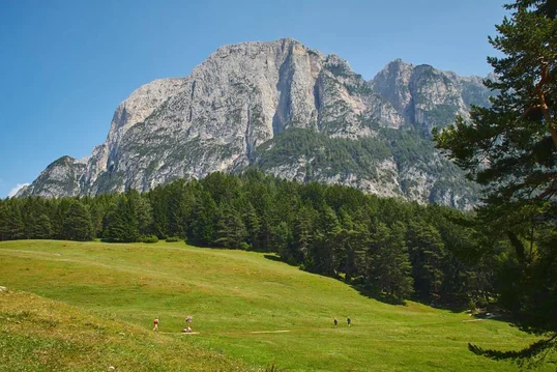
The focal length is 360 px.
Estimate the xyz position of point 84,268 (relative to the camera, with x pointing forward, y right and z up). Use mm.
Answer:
(59549, -32664, -13900)

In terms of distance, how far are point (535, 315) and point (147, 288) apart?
4839cm

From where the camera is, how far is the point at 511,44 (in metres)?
14.8

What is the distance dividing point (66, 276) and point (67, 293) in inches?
366

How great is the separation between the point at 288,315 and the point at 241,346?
895 inches

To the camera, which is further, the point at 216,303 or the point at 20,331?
the point at 216,303

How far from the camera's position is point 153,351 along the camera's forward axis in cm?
1991

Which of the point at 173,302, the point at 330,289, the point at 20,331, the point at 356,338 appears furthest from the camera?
the point at 330,289

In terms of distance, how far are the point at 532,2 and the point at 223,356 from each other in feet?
83.7

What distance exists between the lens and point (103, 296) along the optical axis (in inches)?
1863

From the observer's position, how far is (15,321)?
20.2 meters

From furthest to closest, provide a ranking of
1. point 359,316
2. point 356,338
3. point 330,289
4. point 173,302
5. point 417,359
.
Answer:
point 330,289 → point 359,316 → point 173,302 → point 356,338 → point 417,359

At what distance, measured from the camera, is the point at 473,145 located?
1697 centimetres

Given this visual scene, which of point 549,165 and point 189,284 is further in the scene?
point 189,284

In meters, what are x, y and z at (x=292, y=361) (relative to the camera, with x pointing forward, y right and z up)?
(26.10, 0.97, -12.58)

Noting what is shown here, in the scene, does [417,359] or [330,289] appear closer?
[417,359]

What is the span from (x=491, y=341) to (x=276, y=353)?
3068cm

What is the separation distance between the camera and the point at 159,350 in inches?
806

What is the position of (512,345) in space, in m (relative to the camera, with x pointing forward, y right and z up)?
(40.56, 25.59, -17.43)

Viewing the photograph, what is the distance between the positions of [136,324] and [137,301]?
68.9 feet

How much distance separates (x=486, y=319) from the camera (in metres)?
64.1

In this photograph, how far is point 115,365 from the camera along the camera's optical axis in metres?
16.3

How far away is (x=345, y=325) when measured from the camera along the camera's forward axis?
48162mm
